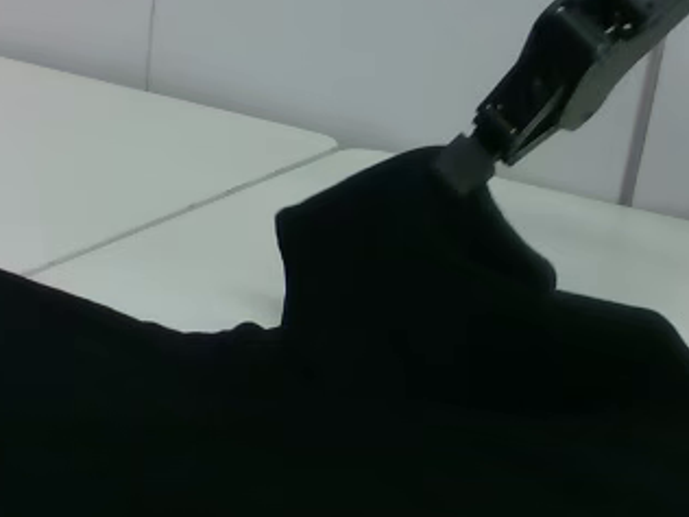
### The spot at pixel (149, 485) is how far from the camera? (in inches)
I'd say 17.8 inches.

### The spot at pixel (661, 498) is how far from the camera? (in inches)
I'd say 18.7 inches.

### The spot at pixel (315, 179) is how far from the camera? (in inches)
I'd say 33.0 inches.

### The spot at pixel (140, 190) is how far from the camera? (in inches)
I'd say 30.1 inches.

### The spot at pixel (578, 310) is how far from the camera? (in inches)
I'd say 20.0 inches.

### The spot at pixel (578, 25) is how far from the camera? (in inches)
I'd say 18.9 inches.

